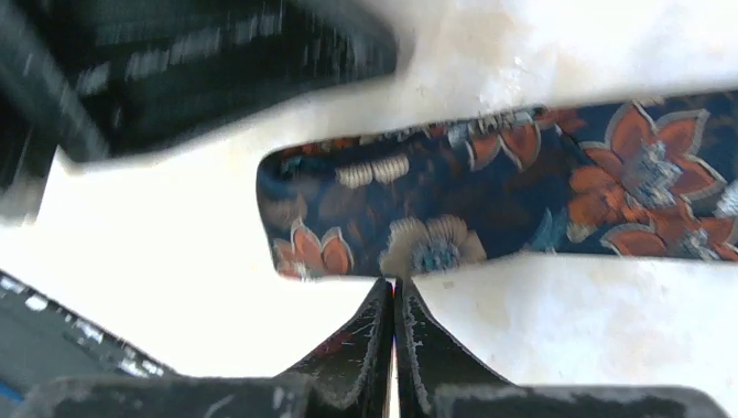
What's the distance from my viewpoint to the spot at (x=508, y=295)? Reply in plain English.
=> 14.8 centimeters or so.
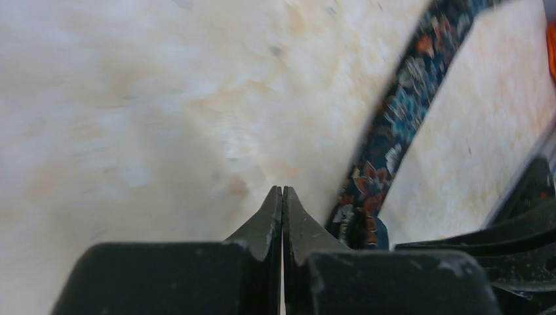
What's the distance from my viewpoint to the spot at (x=141, y=45)? Reply in plain English.
=> 13.8 centimeters or so.
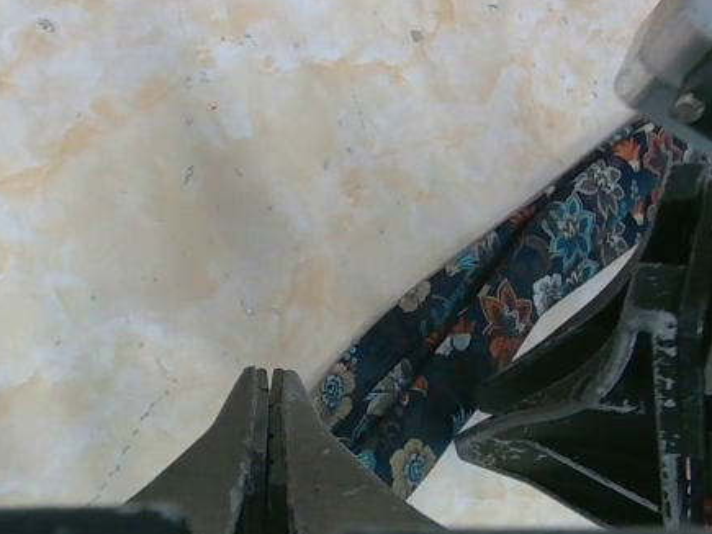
What's the distance from my viewpoint to the spot at (x=103, y=17)? Reply in plain English.
=> 24.2 centimeters or so.
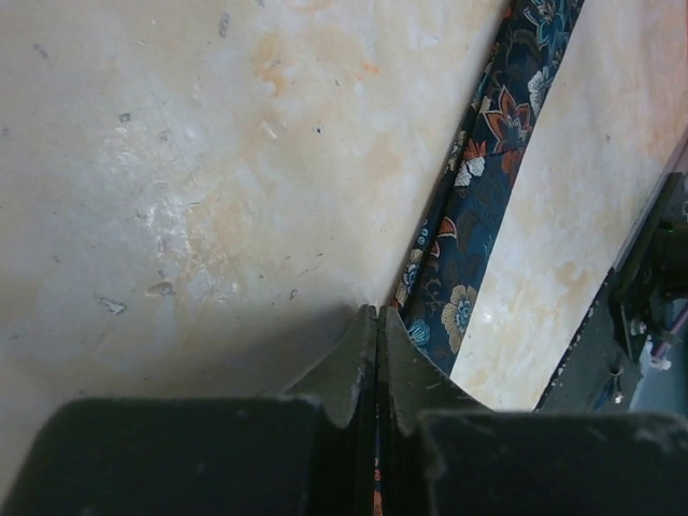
What's the distance from my viewpoint to the spot at (x=359, y=157)? Reply in plain English.
=> 14.8 centimeters or so.
